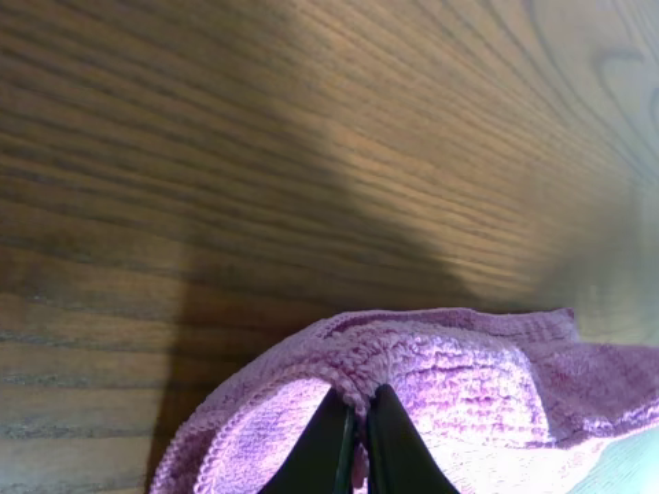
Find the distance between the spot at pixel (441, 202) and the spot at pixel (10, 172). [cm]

approx. 16.5 centimetres

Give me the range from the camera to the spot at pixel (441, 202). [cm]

approx. 21.2 centimetres

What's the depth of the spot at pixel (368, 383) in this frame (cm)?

approx. 9.0 centimetres

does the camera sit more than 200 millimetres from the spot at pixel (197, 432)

no

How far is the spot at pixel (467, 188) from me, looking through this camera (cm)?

approx. 22.5 centimetres

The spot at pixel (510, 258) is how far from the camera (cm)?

approx. 26.1 centimetres

